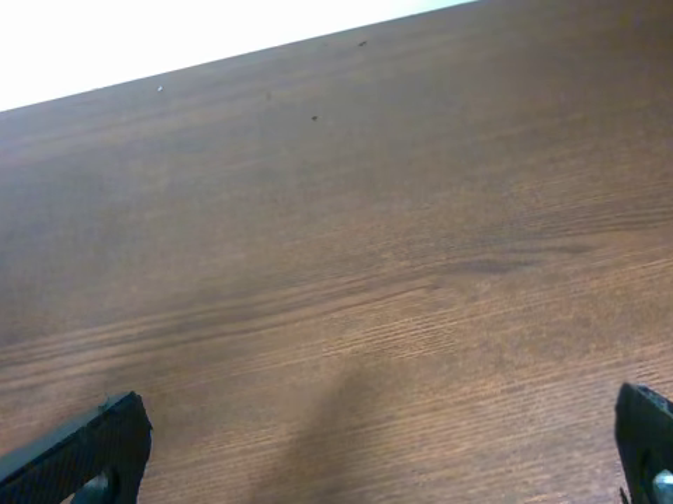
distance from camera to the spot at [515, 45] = 18 in.
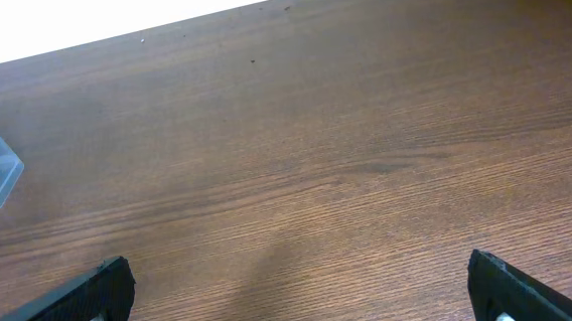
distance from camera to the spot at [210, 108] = 15 in.
